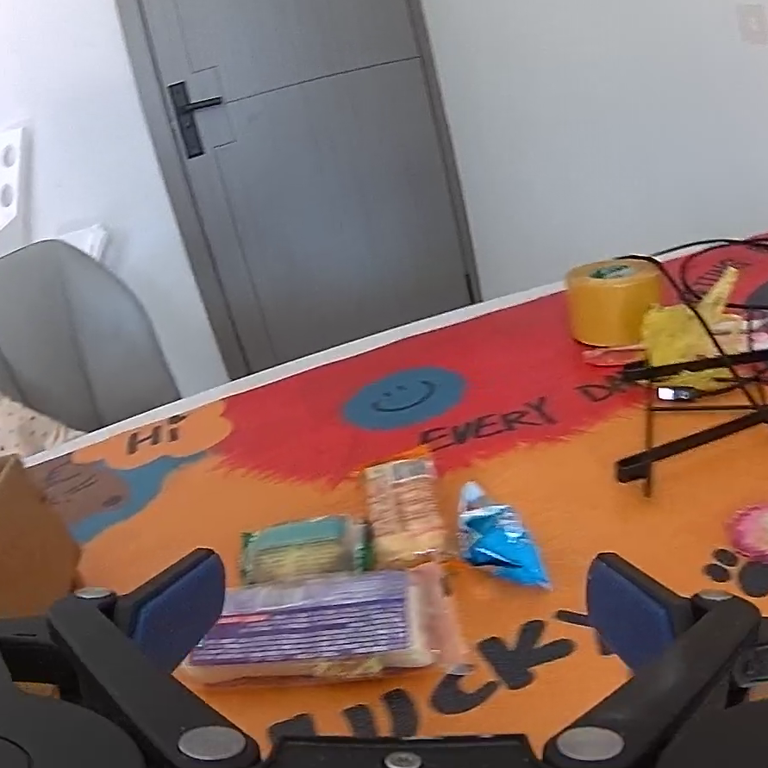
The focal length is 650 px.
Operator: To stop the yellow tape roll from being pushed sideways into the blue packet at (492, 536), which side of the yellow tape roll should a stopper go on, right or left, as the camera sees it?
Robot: left
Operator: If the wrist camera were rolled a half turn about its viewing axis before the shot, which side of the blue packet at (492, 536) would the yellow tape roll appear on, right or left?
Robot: left
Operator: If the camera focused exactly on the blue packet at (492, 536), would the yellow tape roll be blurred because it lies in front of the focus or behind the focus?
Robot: behind the focus
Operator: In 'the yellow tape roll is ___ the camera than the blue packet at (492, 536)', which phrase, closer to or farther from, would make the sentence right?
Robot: farther from
